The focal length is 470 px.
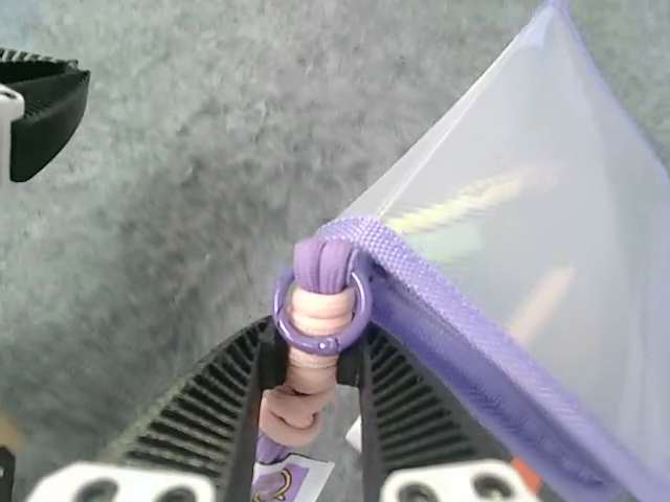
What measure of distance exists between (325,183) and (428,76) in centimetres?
10.0

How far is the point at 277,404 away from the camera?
11.9 centimetres

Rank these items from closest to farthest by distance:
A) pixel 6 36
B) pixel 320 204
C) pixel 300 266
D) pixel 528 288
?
pixel 300 266
pixel 528 288
pixel 320 204
pixel 6 36

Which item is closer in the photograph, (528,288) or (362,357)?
(362,357)

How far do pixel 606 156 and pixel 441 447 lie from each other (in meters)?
0.237

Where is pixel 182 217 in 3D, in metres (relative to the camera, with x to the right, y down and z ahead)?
(-0.089, -0.019, 0.258)

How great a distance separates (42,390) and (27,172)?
0.391ft

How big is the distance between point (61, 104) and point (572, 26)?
0.304 meters

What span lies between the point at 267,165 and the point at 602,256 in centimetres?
18.9

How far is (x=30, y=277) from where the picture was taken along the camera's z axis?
245 millimetres

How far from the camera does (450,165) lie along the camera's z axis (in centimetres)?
25.1

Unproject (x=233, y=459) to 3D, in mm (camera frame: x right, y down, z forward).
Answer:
(-19, 35, 81)

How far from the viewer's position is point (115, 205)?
0.857 ft

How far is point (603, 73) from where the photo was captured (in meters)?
0.298

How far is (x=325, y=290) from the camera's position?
0.107m

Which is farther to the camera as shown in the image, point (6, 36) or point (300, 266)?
point (6, 36)

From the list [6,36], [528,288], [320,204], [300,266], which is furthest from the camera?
[6,36]

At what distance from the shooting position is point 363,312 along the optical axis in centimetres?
10.8

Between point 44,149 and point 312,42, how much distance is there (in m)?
0.194

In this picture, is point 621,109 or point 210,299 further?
point 621,109

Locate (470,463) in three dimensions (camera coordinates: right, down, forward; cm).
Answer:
(2.1, 3.5, 7.9)

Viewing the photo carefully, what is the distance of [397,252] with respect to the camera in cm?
12.0

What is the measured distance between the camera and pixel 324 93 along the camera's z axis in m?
0.291
